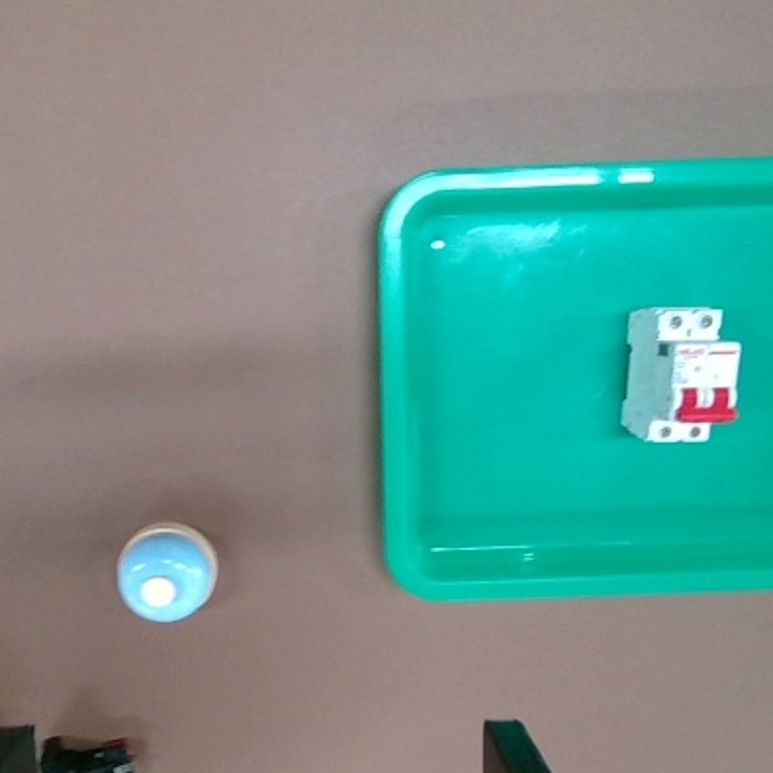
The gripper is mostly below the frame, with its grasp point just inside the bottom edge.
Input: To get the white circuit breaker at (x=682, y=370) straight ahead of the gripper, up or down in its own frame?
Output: Up
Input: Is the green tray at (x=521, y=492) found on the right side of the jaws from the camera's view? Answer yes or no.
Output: Yes
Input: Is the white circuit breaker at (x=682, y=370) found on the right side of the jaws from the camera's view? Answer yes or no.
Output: Yes
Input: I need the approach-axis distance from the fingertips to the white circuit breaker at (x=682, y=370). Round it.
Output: Around 26 cm
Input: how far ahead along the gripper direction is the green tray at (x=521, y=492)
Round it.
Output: Around 34 cm
